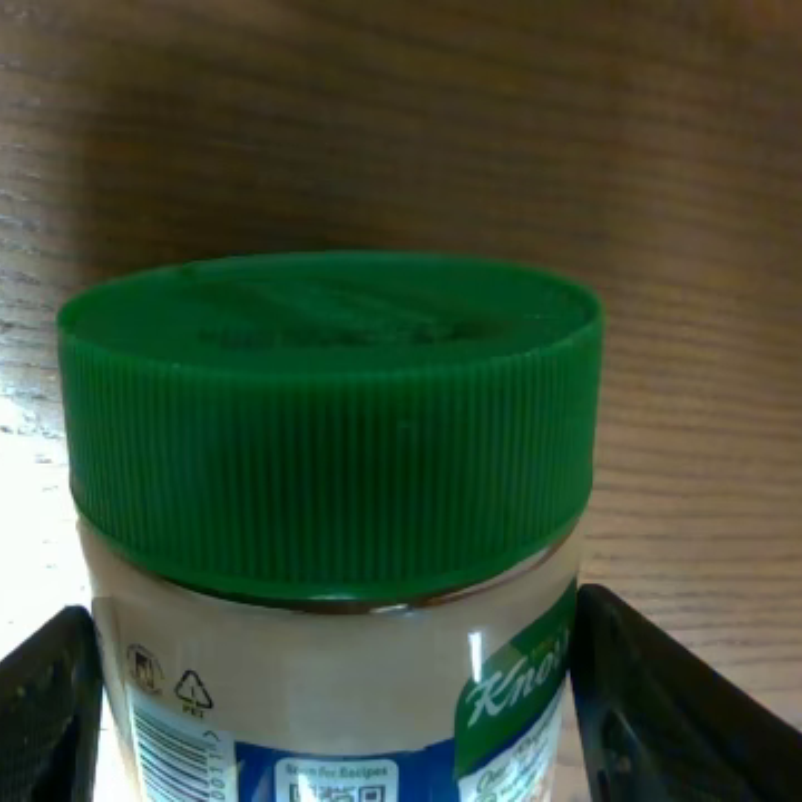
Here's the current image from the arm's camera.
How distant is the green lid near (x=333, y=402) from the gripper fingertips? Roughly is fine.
5 cm.

